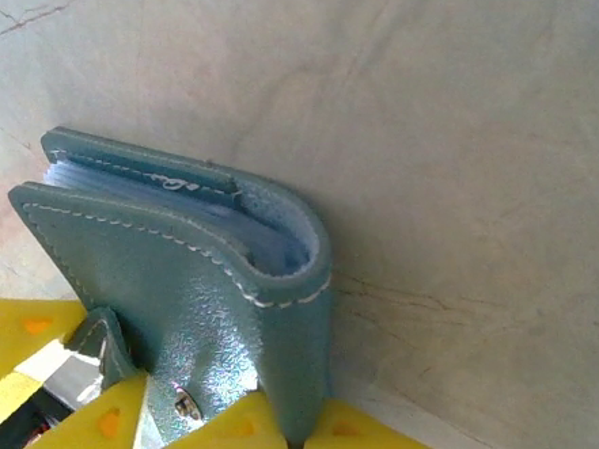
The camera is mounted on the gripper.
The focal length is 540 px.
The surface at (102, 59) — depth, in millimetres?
88 mm.

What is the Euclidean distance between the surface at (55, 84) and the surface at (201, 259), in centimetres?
5.1 cm.

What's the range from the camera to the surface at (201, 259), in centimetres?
8.2 cm.

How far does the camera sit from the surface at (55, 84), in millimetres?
103 mm.

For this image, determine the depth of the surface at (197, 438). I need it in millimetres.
75 mm.

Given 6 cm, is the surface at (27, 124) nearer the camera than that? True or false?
False.

